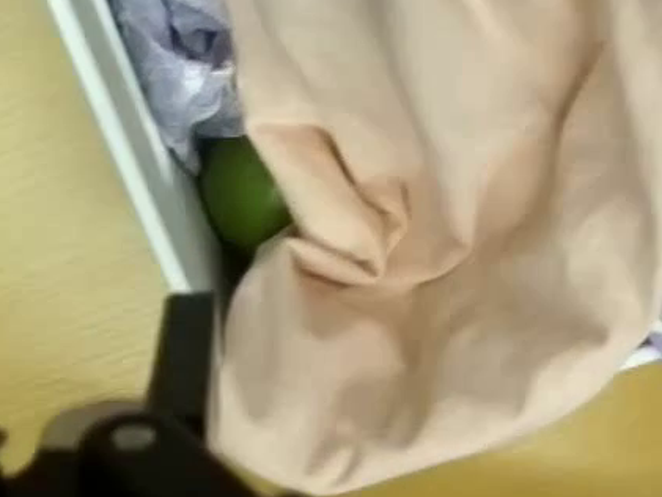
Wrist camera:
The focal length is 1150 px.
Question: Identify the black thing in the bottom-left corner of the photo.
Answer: Part of the gripper

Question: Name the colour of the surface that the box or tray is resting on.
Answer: Yellow

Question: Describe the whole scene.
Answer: A large piece of peach fabric is bunched up over a white-sided box or tray on a yellowish surface. A rounded green object peeks out from beneath it, next to some crumpled, pale purple plastic-like material. Part of a black gripper shows at the lower left.

Question: camera to the spot at pixel (302, 145) distance pls
Measure in inches.
Answer: 16.0 inches

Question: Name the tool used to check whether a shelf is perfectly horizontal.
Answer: A spirit level

